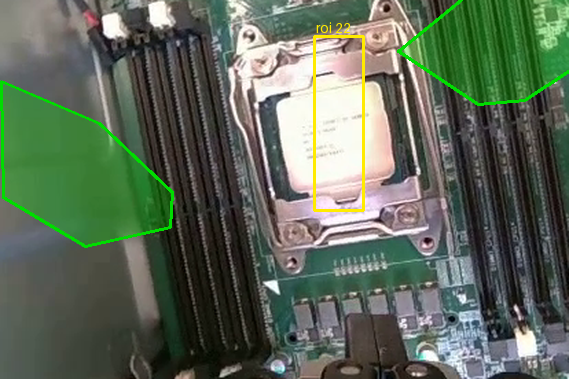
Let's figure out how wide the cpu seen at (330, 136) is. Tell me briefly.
My estimate is 4.2 centimetres.
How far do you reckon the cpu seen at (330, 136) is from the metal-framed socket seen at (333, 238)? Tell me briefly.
Approximately 4.0 centimetres.
